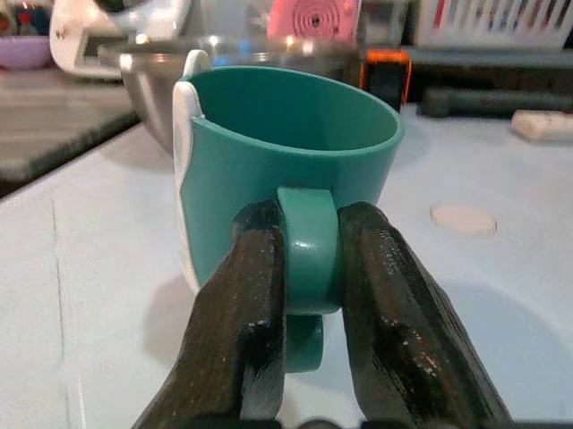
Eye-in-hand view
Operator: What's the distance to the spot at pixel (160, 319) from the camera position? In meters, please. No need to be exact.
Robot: It's about 0.18 m away.
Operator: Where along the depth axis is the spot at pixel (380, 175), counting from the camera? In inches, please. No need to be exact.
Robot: That's 4 in.
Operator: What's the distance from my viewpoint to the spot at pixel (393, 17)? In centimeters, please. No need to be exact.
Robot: Around 55 cm.
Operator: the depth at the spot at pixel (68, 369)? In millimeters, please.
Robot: That's 156 mm.
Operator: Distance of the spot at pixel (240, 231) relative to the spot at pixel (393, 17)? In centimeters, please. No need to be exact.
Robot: Close to 57 cm.
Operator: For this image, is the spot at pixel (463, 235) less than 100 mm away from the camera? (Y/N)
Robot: N
